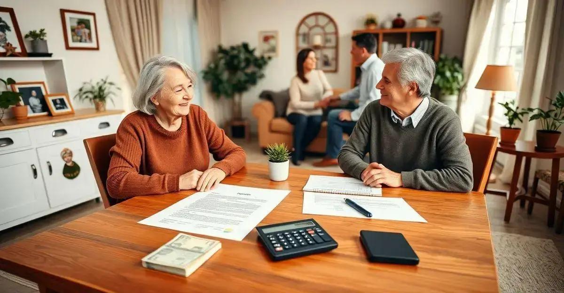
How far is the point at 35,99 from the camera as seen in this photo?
275 centimetres

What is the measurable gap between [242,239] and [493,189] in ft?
9.15

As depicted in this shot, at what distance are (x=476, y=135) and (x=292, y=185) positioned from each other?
0.81 m

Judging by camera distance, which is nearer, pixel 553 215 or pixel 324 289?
pixel 324 289

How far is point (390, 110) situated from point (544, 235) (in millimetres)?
1693

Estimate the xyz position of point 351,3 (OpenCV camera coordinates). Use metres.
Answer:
(1.02, -2.09, 4.98)

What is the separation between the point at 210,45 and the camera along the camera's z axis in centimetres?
530

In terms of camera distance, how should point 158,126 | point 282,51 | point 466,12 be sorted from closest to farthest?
point 158,126
point 466,12
point 282,51

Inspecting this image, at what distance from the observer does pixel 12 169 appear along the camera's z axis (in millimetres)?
2338

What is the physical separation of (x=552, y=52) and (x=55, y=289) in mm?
3459

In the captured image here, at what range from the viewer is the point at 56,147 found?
2.58 m

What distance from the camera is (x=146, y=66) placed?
55.1 inches

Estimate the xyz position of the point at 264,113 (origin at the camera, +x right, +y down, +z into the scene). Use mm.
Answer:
(-228, -429, 4398)

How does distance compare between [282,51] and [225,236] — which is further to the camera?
[282,51]

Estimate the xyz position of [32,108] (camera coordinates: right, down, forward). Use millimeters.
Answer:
(-1994, -306, 2717)

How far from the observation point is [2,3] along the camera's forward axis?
8.55 feet

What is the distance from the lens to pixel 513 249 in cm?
209

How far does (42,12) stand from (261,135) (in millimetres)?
2583

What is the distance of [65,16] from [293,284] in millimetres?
3407

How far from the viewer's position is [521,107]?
304 centimetres

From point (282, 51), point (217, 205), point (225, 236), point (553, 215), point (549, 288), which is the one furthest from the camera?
point (282, 51)

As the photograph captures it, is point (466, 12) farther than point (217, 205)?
Yes

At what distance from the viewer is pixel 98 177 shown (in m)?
1.32
